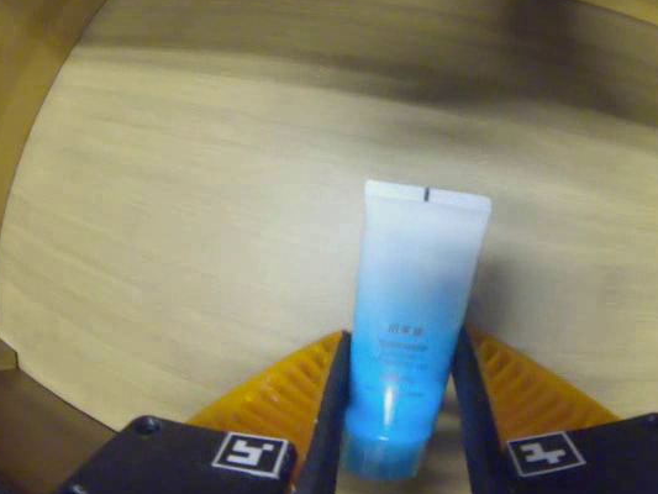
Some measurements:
Need depth of the blue-and-white tube @ (411, 285) from the camera. Report lengths in millimeters. Number only. 117
What depth would a depth sensor at the camera report for the point at (196, 355), in millimeters? Number only. 159
So how far away from us is the point at (322, 325) in this picture, in millimeters? Number only. 154
